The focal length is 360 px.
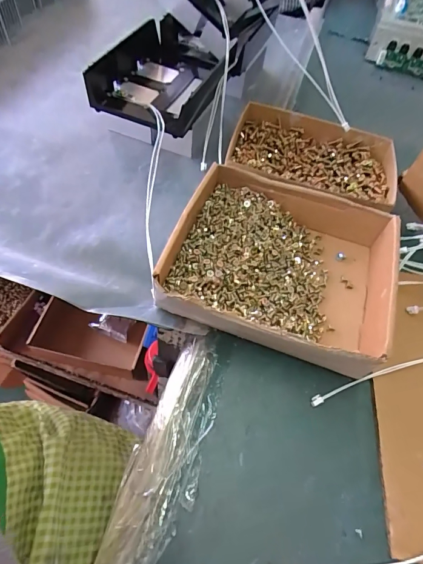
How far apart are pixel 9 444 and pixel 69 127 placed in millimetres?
431

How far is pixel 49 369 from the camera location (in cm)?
73.2

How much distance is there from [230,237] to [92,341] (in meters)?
0.502

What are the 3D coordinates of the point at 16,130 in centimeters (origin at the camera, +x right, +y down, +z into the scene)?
(-28.6, -22.2, 52.7)

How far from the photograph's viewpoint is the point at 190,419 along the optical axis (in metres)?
0.307

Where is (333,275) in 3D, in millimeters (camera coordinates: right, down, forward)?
(135, -7, 398)

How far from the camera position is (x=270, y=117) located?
50.1 centimetres

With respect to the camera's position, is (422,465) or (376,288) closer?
(422,465)

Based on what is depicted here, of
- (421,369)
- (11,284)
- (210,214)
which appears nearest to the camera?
(421,369)

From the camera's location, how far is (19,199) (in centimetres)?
43.4

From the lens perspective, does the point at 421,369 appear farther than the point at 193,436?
Yes

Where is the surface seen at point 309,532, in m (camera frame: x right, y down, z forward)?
(0.075, 0.189, 0.272)

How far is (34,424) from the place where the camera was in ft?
1.374

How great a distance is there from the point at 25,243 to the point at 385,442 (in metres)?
0.409

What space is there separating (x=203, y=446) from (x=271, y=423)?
2.47 inches

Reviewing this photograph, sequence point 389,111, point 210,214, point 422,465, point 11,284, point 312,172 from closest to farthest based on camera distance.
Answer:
point 422,465 → point 210,214 → point 312,172 → point 389,111 → point 11,284

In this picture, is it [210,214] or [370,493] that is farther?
[210,214]

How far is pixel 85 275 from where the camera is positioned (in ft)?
1.253

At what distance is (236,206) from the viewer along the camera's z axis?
399 millimetres

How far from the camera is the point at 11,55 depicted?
2.111 feet

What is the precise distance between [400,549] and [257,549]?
107 mm

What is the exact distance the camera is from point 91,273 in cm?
38.3

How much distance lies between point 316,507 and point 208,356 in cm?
14.7
